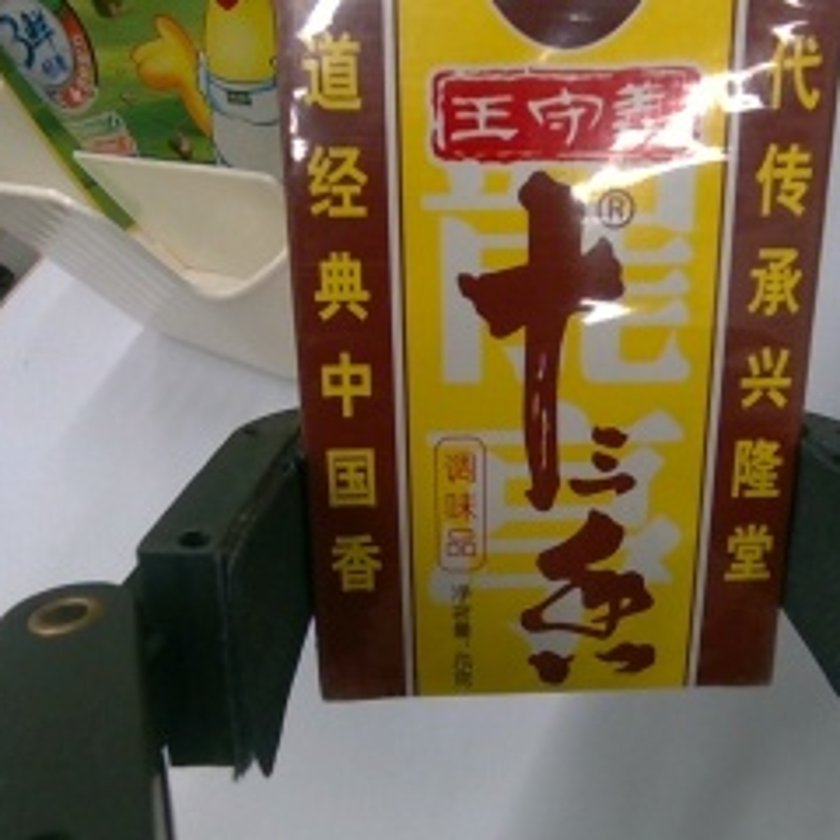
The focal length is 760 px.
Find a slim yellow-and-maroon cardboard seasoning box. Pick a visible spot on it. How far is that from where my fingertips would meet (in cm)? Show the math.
Where the fingertips would meet: pixel (531, 470), depth ≈ 11.4 cm
Slim yellow-and-maroon cardboard seasoning box: pixel (561, 155), depth ≈ 7.4 cm
Forward = object depth - fingertip depth = 7.4 - 11.4 = -4.0 cm
Right of the fingertips ≈ 0.0 cm
Down from the fingertips ≈ -3.3 cm
Total distance = √(forward² + right² + down²) = √((-4.0)² + 0.0² + (-3.3)²) = 5.2 cm
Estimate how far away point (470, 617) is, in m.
0.082
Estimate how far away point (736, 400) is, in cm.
8.0
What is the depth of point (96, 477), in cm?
26.9
